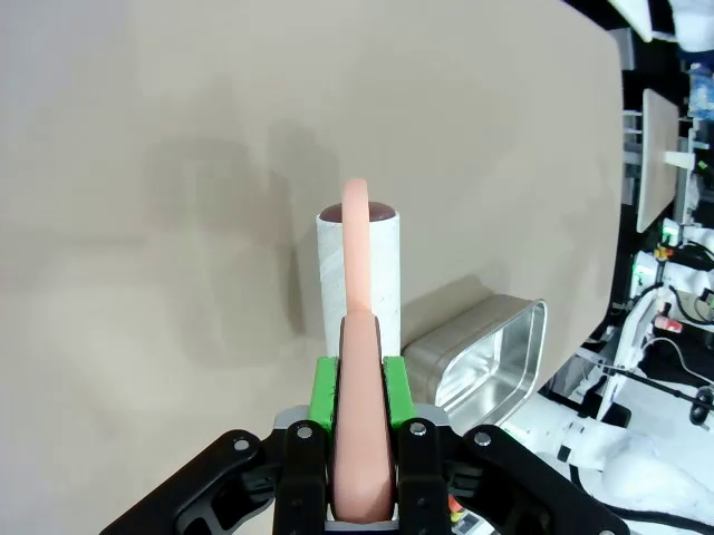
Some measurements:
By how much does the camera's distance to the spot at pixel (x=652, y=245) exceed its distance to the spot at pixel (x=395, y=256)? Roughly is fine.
138 cm
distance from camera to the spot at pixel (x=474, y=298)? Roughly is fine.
40 cm
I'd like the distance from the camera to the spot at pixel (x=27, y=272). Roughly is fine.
15 cm
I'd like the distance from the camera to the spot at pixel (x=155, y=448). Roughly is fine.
22 cm
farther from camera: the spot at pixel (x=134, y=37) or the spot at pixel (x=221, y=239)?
The spot at pixel (x=221, y=239)
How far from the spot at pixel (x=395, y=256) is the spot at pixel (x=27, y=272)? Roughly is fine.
19 cm
